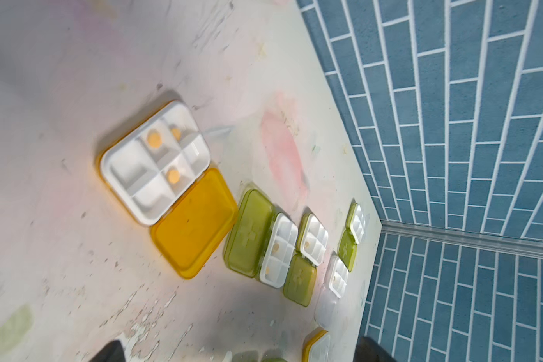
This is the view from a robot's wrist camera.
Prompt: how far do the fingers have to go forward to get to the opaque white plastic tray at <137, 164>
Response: 14.0 cm along the approach axis.

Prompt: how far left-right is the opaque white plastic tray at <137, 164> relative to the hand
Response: About 8.4 cm left, I think.

